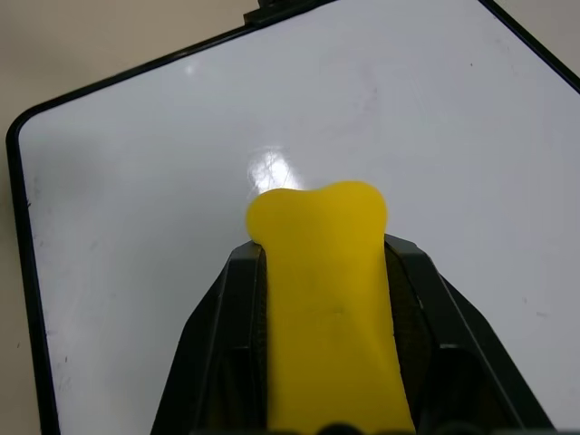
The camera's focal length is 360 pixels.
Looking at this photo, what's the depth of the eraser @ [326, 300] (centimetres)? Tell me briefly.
The distance from the camera to the eraser @ [326, 300] is 8 centimetres.
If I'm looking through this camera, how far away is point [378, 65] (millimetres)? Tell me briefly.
Point [378, 65] sits 144 millimetres from the camera.
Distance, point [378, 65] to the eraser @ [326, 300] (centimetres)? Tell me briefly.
Measured in 3D, the distance from point [378, 65] to the eraser @ [326, 300] is 10 centimetres.
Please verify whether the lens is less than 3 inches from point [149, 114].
nope
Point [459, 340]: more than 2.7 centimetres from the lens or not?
yep
